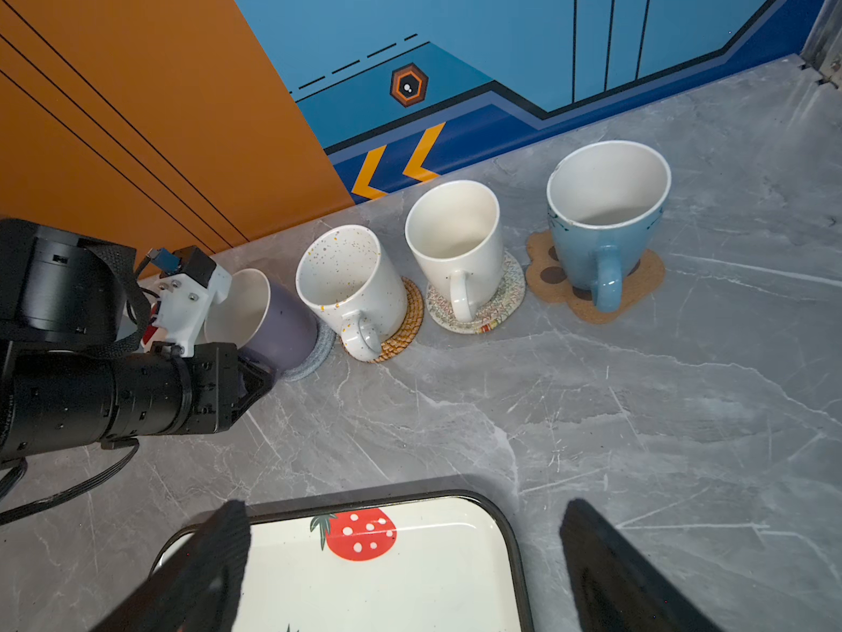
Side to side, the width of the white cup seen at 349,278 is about 8.0 centimetres.
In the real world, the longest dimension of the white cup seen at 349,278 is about 11.9 centimetres.
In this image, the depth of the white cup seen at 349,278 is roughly 41.4 centimetres.
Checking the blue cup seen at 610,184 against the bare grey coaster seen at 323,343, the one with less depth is the blue cup.
